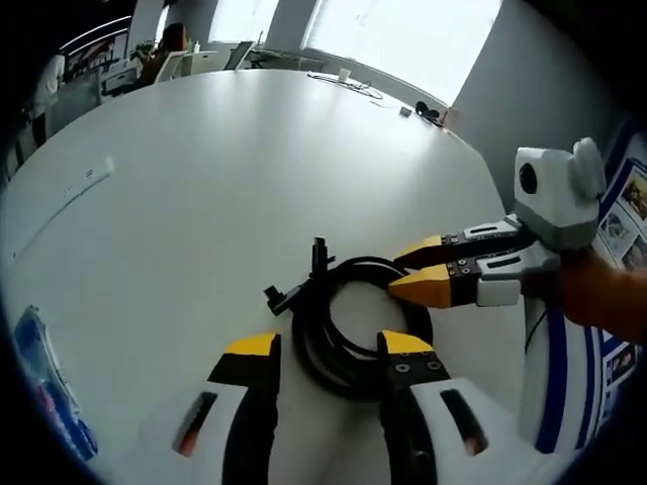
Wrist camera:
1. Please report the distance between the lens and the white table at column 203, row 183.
192 mm.
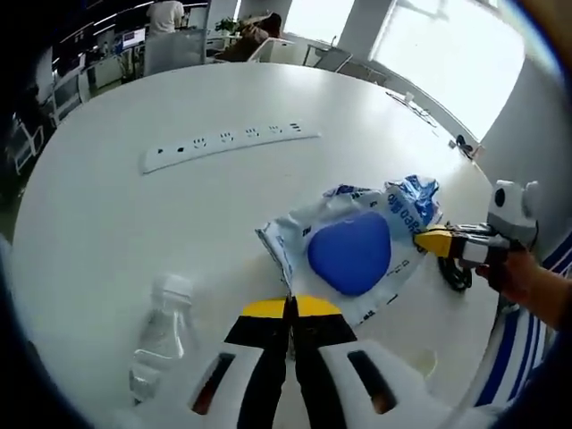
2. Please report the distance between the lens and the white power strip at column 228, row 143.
253 mm.
